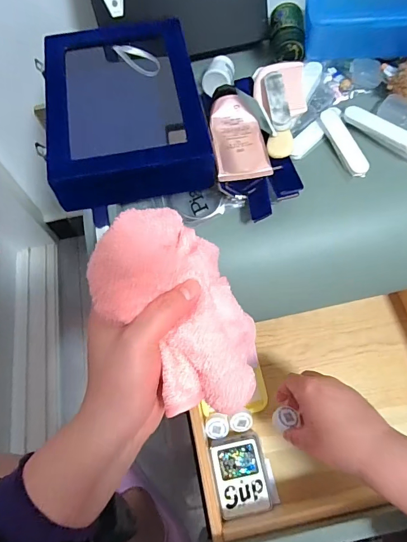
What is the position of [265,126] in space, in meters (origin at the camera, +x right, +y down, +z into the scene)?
(0.063, -0.147, 0.381)

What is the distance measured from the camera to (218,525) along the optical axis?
38.8 cm

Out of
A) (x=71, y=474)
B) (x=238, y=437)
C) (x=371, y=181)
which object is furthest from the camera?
(x=238, y=437)

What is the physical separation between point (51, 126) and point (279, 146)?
0.728 feet

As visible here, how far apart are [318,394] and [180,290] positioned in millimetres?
195

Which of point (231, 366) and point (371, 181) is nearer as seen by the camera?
point (231, 366)

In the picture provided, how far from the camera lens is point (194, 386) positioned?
9.99 inches

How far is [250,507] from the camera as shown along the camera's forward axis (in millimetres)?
422

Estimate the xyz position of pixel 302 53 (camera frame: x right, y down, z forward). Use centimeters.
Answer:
(11.8, -25.9, 44.8)

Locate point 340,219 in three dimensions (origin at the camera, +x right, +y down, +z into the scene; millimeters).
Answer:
(152, -57, 415)

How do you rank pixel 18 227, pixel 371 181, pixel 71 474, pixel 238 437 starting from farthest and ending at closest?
pixel 18 227 > pixel 238 437 > pixel 371 181 > pixel 71 474

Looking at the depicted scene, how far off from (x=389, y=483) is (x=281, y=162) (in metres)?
0.295

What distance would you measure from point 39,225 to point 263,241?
0.634m

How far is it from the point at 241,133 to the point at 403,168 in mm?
181

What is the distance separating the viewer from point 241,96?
0.405 metres

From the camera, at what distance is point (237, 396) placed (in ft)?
0.915

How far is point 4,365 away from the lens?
0.778 metres

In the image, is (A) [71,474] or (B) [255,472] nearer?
(A) [71,474]

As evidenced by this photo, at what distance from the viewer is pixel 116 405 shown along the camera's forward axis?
24.5 cm

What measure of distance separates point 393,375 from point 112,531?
389mm

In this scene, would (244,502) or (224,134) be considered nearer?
(224,134)

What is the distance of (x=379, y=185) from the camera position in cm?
41.0

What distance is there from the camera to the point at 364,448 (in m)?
0.312
